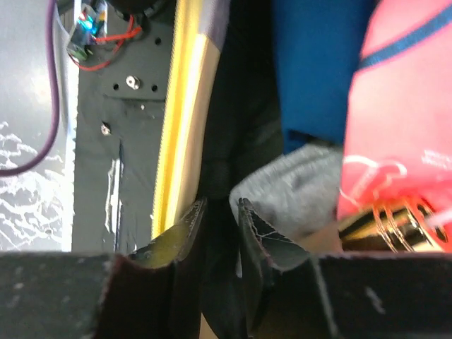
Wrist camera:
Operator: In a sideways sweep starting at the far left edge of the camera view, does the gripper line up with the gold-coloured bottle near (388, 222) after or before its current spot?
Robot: after
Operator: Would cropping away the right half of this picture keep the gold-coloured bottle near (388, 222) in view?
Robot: no
